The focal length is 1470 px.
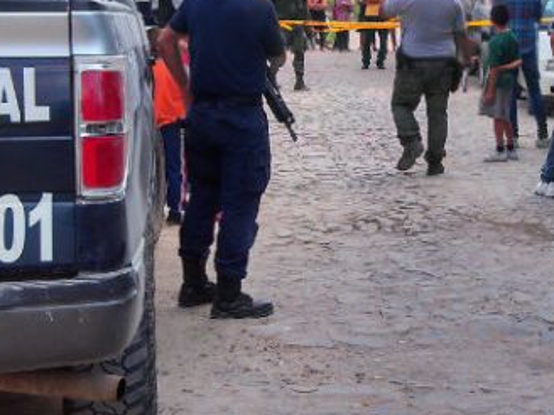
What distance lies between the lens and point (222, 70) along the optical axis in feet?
22.4

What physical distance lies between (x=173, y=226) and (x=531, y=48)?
5280 millimetres

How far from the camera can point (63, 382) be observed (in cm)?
449

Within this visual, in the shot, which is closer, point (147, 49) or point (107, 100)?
point (107, 100)

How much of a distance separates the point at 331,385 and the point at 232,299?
127 cm

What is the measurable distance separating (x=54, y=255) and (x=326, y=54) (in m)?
28.6

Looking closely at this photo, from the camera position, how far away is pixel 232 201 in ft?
22.8

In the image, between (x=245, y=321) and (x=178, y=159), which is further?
(x=178, y=159)

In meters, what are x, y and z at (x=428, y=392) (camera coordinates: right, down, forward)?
(0.62, 0.76, 6.01)

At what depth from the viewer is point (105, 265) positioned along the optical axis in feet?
13.8

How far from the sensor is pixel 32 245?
4.14 meters

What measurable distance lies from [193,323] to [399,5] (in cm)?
553

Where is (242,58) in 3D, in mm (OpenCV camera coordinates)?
(-161, -696, 6844)

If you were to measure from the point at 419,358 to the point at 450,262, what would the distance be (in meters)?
2.18

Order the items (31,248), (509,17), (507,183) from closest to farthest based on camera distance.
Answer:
(31,248), (507,183), (509,17)

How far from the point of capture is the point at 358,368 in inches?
252

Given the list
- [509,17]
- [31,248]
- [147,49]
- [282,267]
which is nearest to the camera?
[31,248]

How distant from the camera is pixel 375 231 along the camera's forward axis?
973 cm

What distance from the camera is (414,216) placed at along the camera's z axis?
10.3m

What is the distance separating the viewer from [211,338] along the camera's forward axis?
6.98 metres

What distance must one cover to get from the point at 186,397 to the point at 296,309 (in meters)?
1.57

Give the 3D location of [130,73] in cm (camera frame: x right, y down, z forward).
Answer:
(-44, -40, 443)

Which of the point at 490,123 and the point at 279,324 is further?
the point at 490,123
